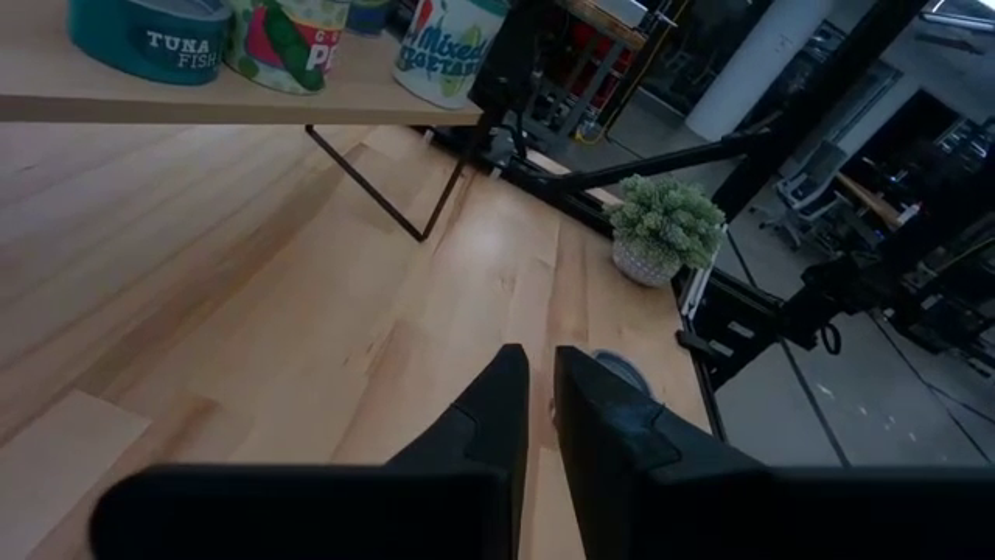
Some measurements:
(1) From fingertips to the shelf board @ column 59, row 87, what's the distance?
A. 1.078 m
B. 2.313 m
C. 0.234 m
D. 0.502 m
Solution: C. 0.234 m
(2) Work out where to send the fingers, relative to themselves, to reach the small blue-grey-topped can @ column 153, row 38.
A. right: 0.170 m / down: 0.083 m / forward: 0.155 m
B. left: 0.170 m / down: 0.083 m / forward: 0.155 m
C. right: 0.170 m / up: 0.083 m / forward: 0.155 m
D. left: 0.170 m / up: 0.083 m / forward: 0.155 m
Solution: D. left: 0.170 m / up: 0.083 m / forward: 0.155 m
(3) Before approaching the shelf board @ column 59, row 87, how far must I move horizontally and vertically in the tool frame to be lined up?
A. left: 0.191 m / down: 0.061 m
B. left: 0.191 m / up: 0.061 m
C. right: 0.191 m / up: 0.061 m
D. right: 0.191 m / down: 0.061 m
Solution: B. left: 0.191 m / up: 0.061 m
